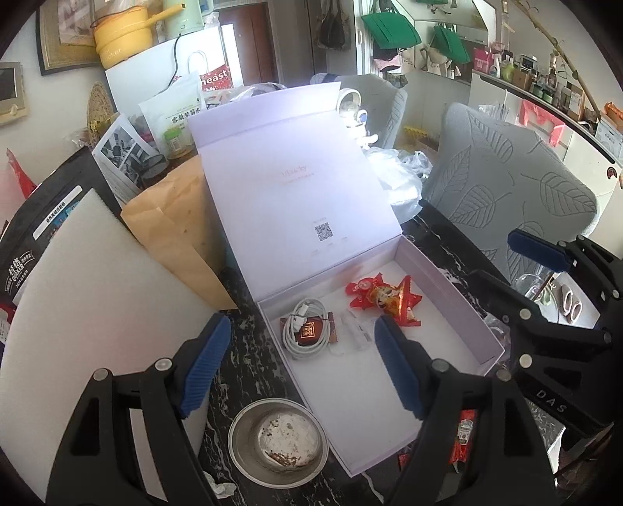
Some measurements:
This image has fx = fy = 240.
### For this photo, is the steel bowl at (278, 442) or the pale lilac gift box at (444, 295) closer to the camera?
The steel bowl.

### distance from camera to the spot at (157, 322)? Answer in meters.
0.215m.

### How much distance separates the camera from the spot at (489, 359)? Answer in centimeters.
21.3cm.

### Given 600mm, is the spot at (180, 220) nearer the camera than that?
Yes.

